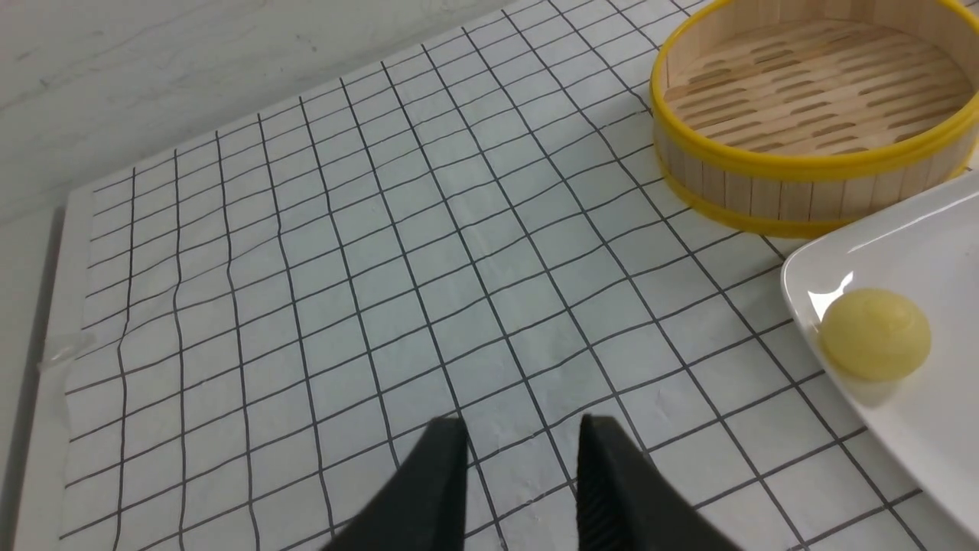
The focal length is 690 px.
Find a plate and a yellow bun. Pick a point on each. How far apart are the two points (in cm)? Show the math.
Plate: at (934, 429), depth ≈ 37.6 cm
Yellow bun: at (874, 334), depth ≈ 37.9 cm
Difference in the image plane ≈ 6.0 cm
Depth difference = 37.9 - 37.6 = 0.3 cm
Total distance = sqrt(difference in the image plane^2 + depth difference^2) = sqrt(6.0^2 + 0.3^2) = 6.0 cm
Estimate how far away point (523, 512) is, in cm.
41.1
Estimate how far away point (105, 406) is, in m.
0.559
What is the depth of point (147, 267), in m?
0.662
